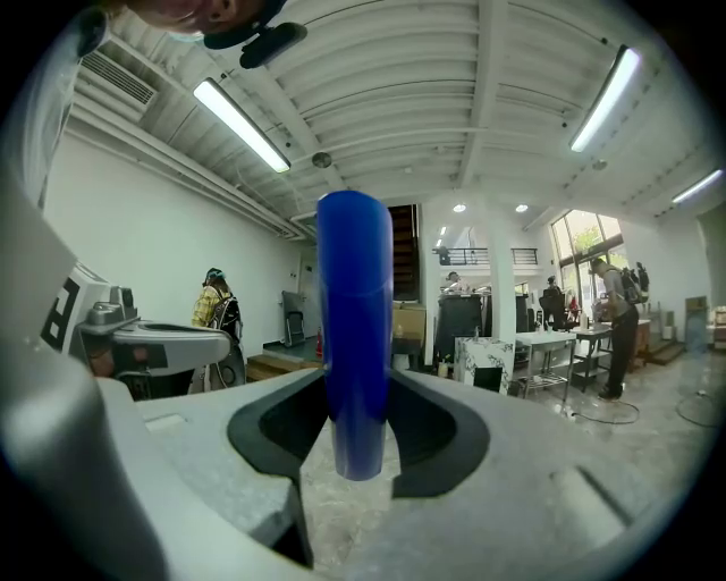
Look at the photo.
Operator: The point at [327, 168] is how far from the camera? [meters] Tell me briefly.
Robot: Looks like 1.82 m.
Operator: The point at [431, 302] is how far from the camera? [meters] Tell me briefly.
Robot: Looks like 2.10 m.
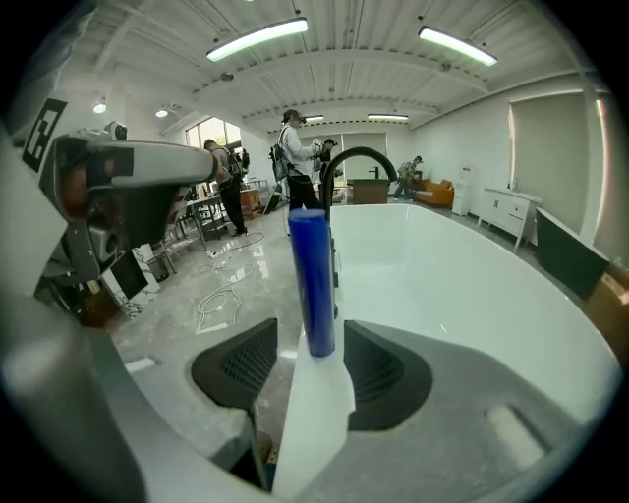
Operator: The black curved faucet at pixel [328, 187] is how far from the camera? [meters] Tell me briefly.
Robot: Looks like 0.41 m.
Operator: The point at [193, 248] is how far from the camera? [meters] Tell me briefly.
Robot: Looks like 2.21 m.
